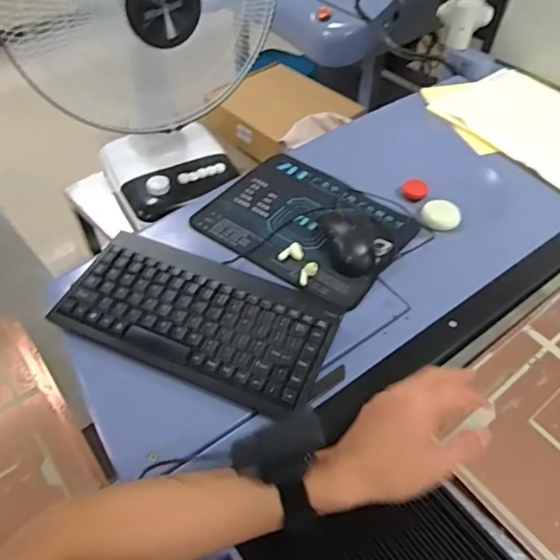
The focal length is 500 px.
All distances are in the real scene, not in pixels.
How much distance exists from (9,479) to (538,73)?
108.9cm

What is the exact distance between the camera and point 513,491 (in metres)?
0.45

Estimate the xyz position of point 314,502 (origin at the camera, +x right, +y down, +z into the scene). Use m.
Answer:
(0.025, 0.166, 0.374)

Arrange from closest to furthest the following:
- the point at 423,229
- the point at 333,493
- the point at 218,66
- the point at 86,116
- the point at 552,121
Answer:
the point at 333,493 < the point at 423,229 < the point at 552,121 < the point at 218,66 < the point at 86,116

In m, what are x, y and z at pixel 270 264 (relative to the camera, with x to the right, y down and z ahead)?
(-0.012, -0.020, 0.626)

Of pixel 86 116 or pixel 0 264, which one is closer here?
pixel 0 264

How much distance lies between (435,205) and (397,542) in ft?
1.49

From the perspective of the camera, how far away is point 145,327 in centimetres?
53.8

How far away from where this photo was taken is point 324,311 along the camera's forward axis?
55.7 cm

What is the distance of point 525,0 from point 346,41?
692mm

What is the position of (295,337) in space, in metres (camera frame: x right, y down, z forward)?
(0.017, 0.061, 0.529)

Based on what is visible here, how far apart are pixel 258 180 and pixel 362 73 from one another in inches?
51.84

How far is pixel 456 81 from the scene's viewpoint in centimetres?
94.4

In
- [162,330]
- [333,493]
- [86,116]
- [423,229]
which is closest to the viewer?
[333,493]

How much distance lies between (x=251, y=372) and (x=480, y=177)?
0.49 m

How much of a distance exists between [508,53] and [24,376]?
1023 millimetres

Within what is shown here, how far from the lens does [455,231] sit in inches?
27.25

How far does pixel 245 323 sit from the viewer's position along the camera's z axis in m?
0.54

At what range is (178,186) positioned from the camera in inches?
41.73

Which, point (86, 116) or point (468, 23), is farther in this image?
point (86, 116)

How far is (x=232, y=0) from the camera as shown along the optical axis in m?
0.89

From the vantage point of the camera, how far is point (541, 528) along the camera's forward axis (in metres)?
0.43

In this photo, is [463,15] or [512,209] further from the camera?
[463,15]
